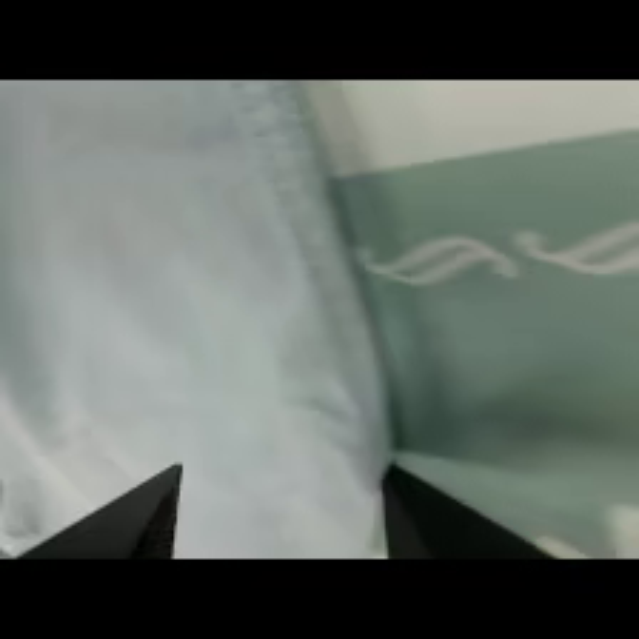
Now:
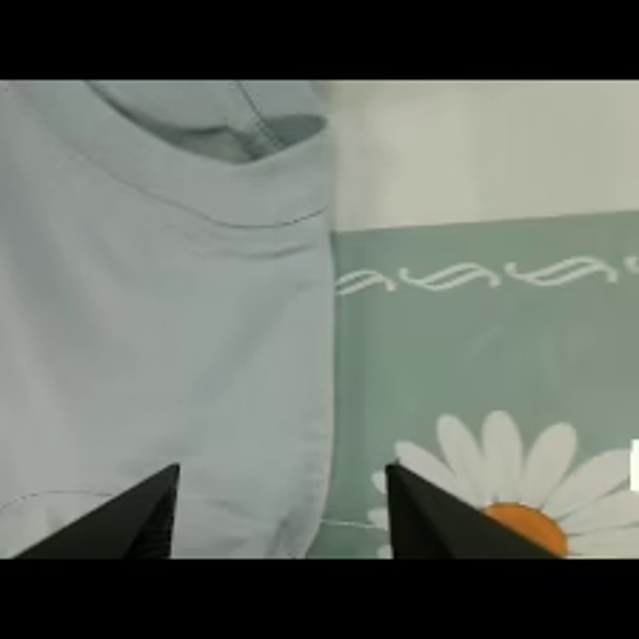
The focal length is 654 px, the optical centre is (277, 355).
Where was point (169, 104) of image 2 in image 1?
out of view
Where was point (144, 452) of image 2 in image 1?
hidden
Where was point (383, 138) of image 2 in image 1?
out of view
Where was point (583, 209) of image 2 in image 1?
out of view
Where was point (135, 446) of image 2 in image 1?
hidden
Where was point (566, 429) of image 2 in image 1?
out of view
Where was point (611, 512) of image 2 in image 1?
out of view
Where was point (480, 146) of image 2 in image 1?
out of view
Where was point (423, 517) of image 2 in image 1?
on the gripper
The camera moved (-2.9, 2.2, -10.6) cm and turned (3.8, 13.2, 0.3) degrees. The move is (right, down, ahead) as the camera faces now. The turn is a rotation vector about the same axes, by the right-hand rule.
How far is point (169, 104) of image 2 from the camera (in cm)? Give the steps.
Same point in image 1: out of view, so can't triangulate
Depth ≈ 23.6 cm
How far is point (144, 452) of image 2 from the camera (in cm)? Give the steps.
Same point in image 1: hidden, so can't triangulate
Depth ≈ 34.0 cm
